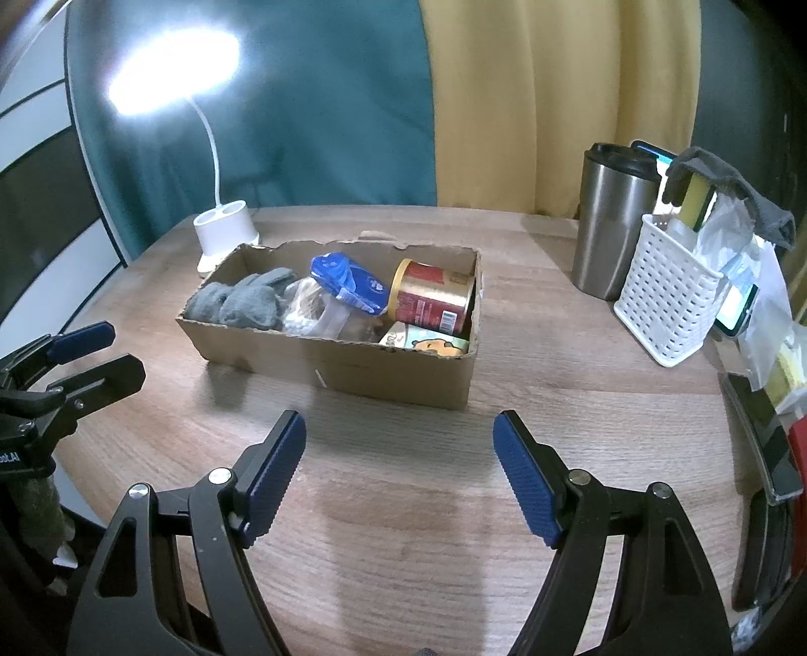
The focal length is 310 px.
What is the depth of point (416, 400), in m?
0.223
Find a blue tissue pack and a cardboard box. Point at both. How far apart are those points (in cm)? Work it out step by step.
Blue tissue pack: at (343, 278), depth ≈ 24.0 cm
Cardboard box: at (368, 370), depth ≈ 20.4 cm
Offset across the image ≈ 7.1 cm
Depth offset = 24.0 − 20.4 = 3.6 cm
Straight-line distance = √(offset across the image² + depth offset²) = √(7.1² + 3.6²) = 8.0 cm
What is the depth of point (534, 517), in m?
0.070
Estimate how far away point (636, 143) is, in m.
0.274
